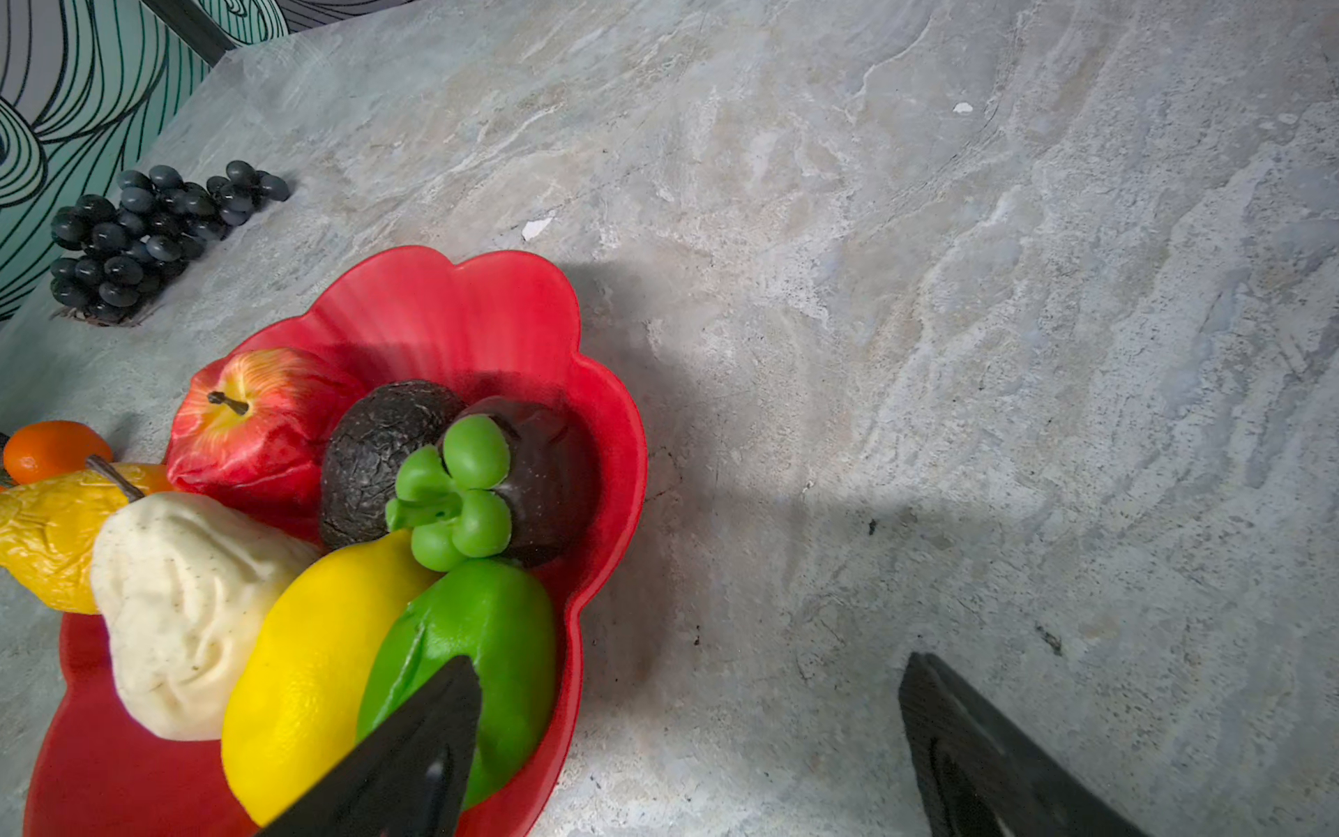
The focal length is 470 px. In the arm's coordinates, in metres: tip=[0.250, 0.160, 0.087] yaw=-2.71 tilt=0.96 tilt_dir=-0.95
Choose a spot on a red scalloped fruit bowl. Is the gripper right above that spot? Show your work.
Red scalloped fruit bowl: pixel (476, 326)
Going straight down, the gripper lands at: (743, 675)
Offset right in the image ≈ -0.117 m
Offset up in the image ≈ 0.140 m
Image right, in the arm's axes = (cos(yaw), sin(yaw)) = (cos(-2.71), sin(-2.71)) = (-0.908, -0.418)
Image up, in the arm's axes = (-sin(yaw), cos(yaw)) = (0.418, -0.908)
Move = offset right * image right + offset up * image up = -0.117 * (-0.908, -0.418) + 0.140 * (0.418, -0.908) = (0.165, -0.078) m
Target = tip + move = (0.250, 0.160) + (0.165, -0.078) = (0.415, 0.082) m
Distance to move = sqrt(0.165^2 + (-0.078)^2) = 0.183 m
Lined up (within 0.02 m)? 0.183 >= 0.02, so no
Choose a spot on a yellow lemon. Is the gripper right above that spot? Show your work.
Yellow lemon: pixel (290, 719)
Going straight down, the gripper lands at: (743, 675)
Offset right in the image ≈ -0.124 m
Offset up in the image ≈ -0.010 m
Image right, in the arm's axes = (cos(yaw), sin(yaw)) = (cos(-2.71), sin(-2.71)) = (-0.908, -0.418)
Image up, in the arm's axes = (-sin(yaw), cos(yaw)) = (0.418, -0.908)
Move = offset right * image right + offset up * image up = -0.124 * (-0.908, -0.418) + (-0.010) * (0.418, -0.908) = (0.108, 0.061) m
Target = tip + move = (0.250, 0.160) + (0.108, 0.061) = (0.358, 0.221) m
Distance to move = sqrt(0.108^2 + 0.061^2) = 0.124 m
Lined up (within 0.02 m)? 0.124 >= 0.02, so no
